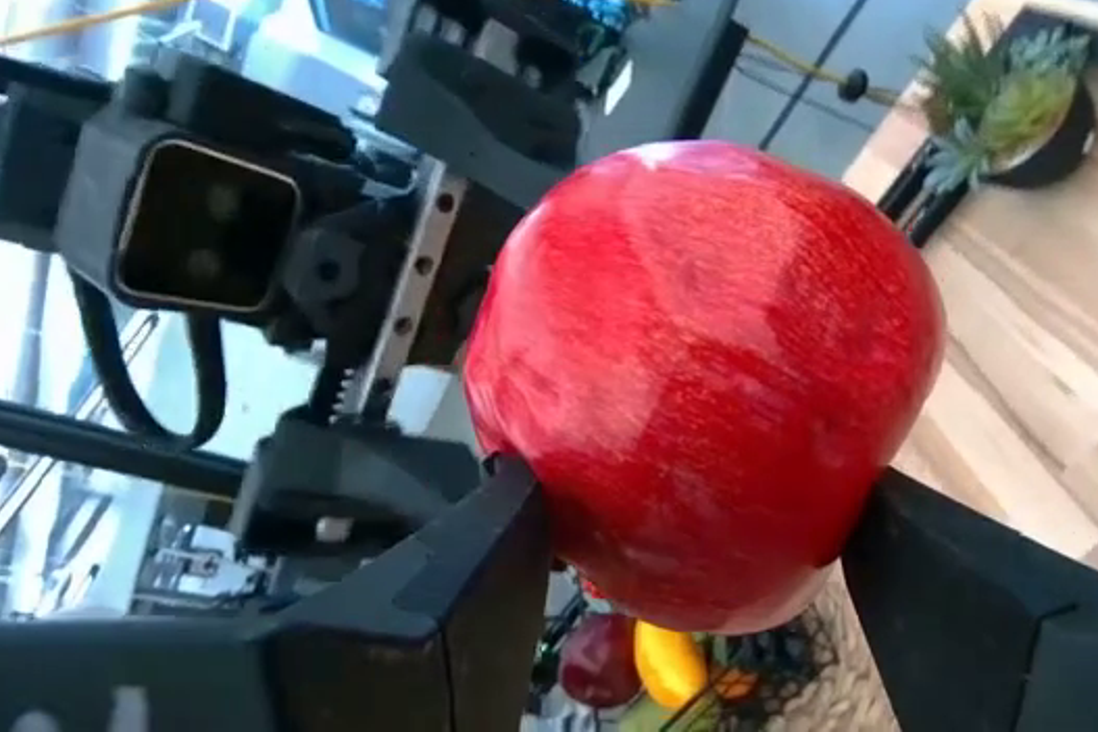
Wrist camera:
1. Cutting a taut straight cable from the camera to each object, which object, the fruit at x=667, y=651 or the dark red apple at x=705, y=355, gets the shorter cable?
The dark red apple.
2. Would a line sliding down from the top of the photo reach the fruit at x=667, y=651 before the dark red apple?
No.
